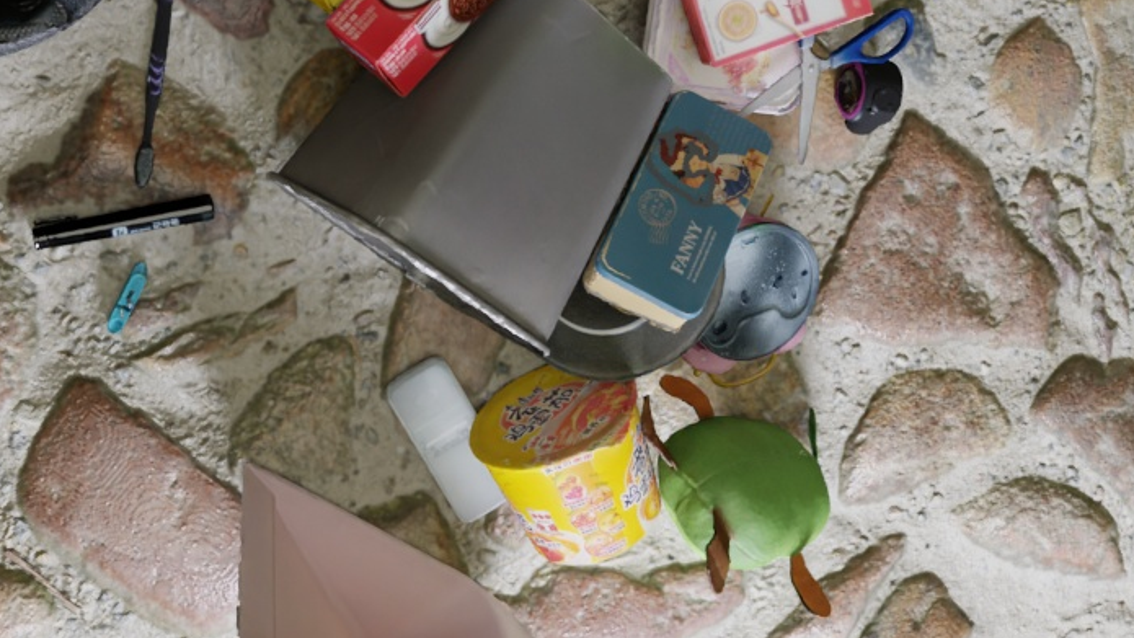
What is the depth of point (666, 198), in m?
1.071
